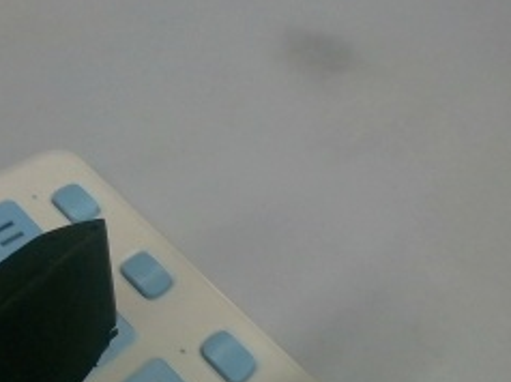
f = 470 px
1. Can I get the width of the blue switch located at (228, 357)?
Around 0.012 m
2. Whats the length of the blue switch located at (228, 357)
Around 0.019 m
